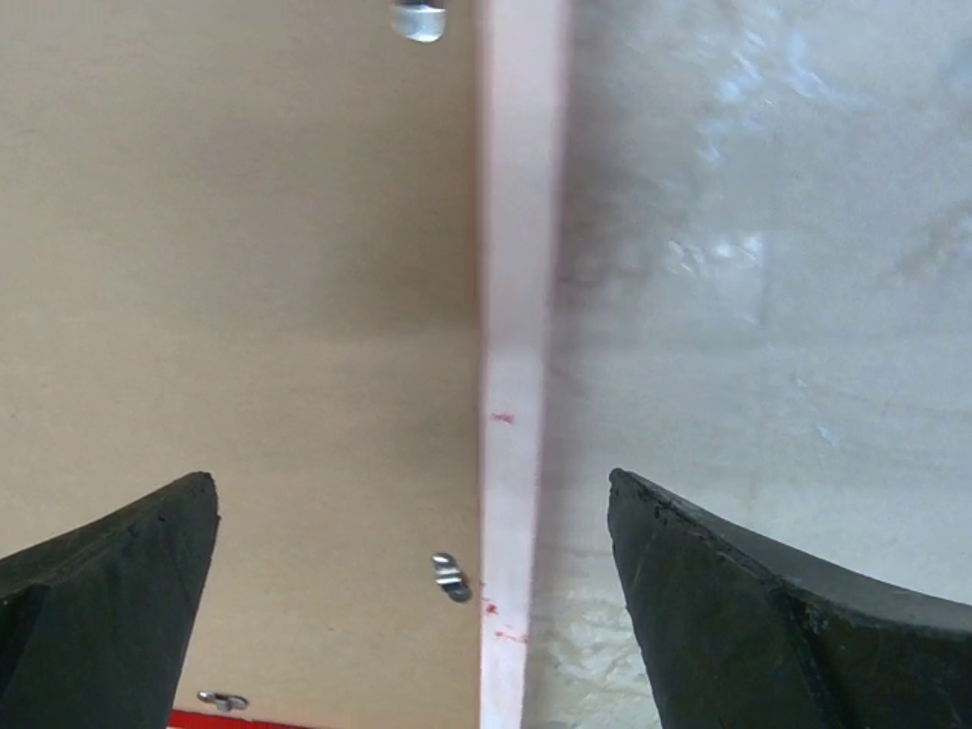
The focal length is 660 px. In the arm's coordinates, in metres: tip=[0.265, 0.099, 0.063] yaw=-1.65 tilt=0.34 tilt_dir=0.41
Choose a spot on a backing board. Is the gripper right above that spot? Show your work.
Backing board: at (114, 243)
Going straight down, the gripper lands at: (440, 380)
Error right in the picture ≈ -0.092 m
Error up in the picture ≈ 0.037 m
Picture right, in the arm's axes = (cos(yaw), sin(yaw)) = (cos(-1.65), sin(-1.65)) = (-0.079, -0.997)
Picture up, in the arm's axes = (-sin(yaw), cos(yaw)) = (0.997, -0.079)
Move = error right * picture right + error up * picture up = -0.092 * (-0.079, -0.997) + 0.037 * (0.997, -0.079) = (0.044, 0.089) m
Target = tip + move = (0.265, 0.099) + (0.044, 0.089) = (0.309, 0.188) m
Length of the move = sqrt(0.044^2 + 0.089^2) = 0.099 m
Lined up (within 0.02 m)? 0.099 >= 0.02, so no
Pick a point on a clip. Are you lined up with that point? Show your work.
Clip: at (448, 576)
Going straight down, the gripper lands at: (440, 380)
Error right in the picture ≈ 0.004 m
Error up in the picture ≈ -0.083 m
Picture right, in the arm's axes = (cos(yaw), sin(yaw)) = (cos(-1.65), sin(-1.65)) = (-0.079, -0.997)
Picture up, in the arm's axes = (-sin(yaw), cos(yaw)) = (0.997, -0.079)
Move = error right * picture right + error up * picture up = 0.004 * (-0.079, -0.997) + (-0.083) * (0.997, -0.079) = (-0.083, 0.003) m
Target = tip + move = (0.265, 0.099) + (-0.083, 0.003) = (0.182, 0.102) m
Length of the move = sqrt((-0.083)^2 + 0.003^2) = 0.083 m
Lined up (within 0.02 m)? 0.083 >= 0.02, so no
